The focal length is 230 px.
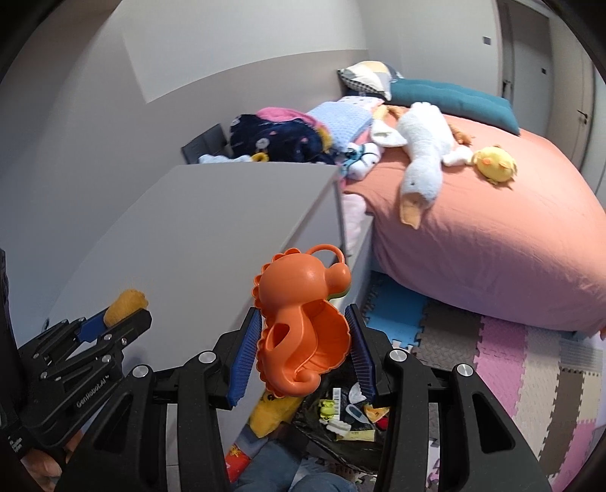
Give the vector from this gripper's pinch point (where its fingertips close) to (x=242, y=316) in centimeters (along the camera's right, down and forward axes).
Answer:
(-6.2, 2.7, 9.5)

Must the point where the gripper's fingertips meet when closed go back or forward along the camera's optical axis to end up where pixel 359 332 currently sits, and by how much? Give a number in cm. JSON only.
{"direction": "back", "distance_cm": 3.7}

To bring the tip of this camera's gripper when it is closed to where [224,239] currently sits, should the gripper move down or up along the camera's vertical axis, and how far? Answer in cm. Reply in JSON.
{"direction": "up", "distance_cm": 5.7}

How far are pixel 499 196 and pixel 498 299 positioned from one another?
1.319 ft

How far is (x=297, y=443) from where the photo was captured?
2.117ft

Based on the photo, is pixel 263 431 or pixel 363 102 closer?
pixel 263 431

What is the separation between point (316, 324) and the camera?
10.7cm

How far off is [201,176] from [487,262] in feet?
2.926

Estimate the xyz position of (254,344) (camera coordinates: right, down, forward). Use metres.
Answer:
(-0.023, 0.042, 0.101)

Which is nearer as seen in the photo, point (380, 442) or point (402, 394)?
point (402, 394)

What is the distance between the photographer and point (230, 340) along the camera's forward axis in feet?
0.295

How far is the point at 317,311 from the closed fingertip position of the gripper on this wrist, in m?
0.023

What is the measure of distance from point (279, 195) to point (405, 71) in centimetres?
268.9

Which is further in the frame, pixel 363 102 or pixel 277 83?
pixel 363 102

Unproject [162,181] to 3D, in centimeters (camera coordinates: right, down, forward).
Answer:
(-37.9, -19.6, 51.8)

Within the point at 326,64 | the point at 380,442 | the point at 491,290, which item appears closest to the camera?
the point at 380,442

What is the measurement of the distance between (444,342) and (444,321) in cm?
9.7

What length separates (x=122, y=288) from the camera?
0.919ft

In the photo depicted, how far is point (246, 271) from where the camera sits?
0.838ft

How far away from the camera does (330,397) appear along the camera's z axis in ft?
2.365

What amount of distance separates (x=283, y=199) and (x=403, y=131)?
0.813 m

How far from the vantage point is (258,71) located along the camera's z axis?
0.713 meters

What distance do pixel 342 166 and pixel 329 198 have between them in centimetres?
45.6

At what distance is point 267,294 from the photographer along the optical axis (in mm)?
113

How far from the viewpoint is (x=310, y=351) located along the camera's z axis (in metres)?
0.099

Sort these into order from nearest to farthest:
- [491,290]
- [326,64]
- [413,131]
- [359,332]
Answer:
[359,332] → [491,290] → [413,131] → [326,64]

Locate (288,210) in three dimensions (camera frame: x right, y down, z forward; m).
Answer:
(-0.020, -0.060, 0.312)
